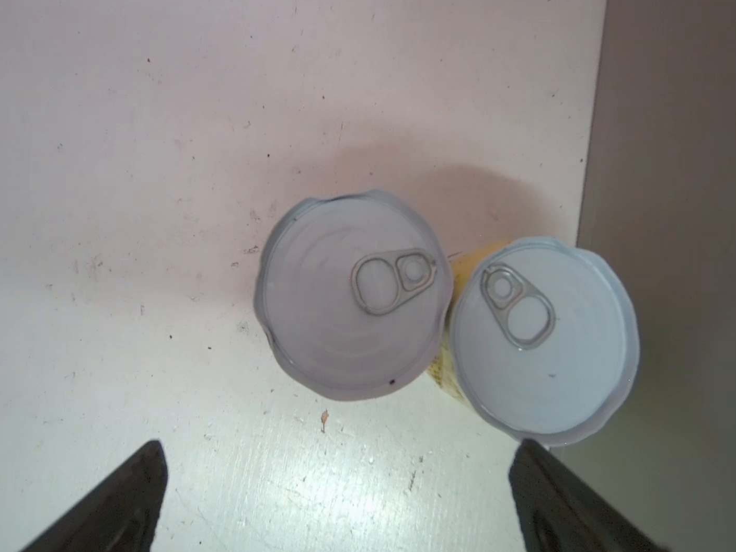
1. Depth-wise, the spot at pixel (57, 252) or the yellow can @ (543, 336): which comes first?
The yellow can @ (543, 336)
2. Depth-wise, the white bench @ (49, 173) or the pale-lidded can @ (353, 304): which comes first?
The pale-lidded can
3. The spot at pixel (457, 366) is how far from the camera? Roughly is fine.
Roughly 0.14 m
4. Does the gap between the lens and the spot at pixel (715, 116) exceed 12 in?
No
